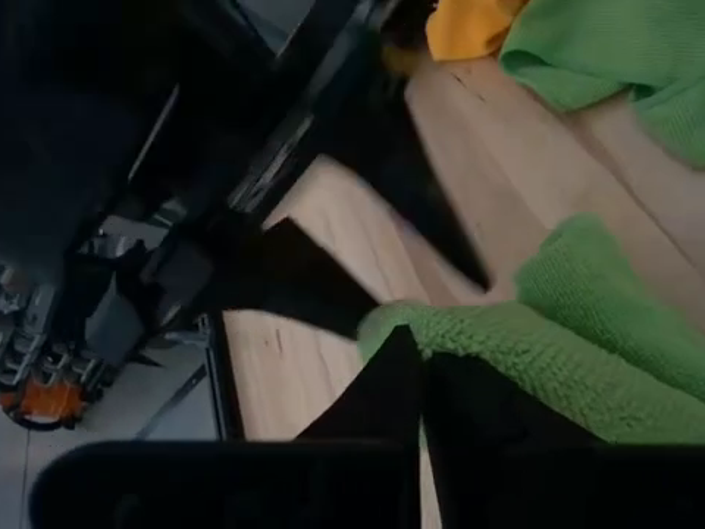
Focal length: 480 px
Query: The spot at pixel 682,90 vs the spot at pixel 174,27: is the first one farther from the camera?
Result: yes
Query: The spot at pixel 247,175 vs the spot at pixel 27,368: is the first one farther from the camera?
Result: no
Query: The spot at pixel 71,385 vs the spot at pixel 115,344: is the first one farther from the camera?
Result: yes
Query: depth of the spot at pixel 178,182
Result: 149 millimetres
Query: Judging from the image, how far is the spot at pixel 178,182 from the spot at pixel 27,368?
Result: 2726 millimetres
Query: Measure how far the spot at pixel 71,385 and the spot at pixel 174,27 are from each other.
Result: 2966 millimetres
